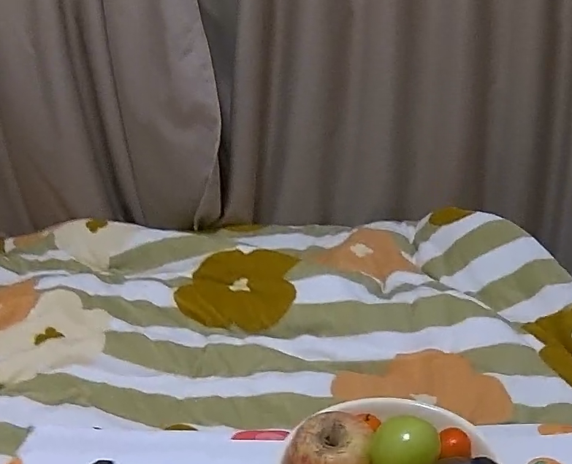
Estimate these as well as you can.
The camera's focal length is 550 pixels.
Input: What's nearer the camera in this picture, the surface at (408, 195) or the surface at (352, 308)?
(1) the surface at (408, 195)
(2) the surface at (352, 308)
Output: 2
Input: What's nearer the camera in this picture, the surface at (521, 284) or the surface at (42, 361)?
(1) the surface at (521, 284)
(2) the surface at (42, 361)
Output: 2
Input: What's nearer the camera in this picture, the surface at (284, 274) or the surface at (109, 74)?
(1) the surface at (109, 74)
(2) the surface at (284, 274)
Output: 2
Input: how far is it the surface at (521, 284) to the surface at (284, 274)
(1) 800 millimetres
(2) 1242 millimetres
(3) 332 millimetres
(4) 516 millimetres
Output: 4
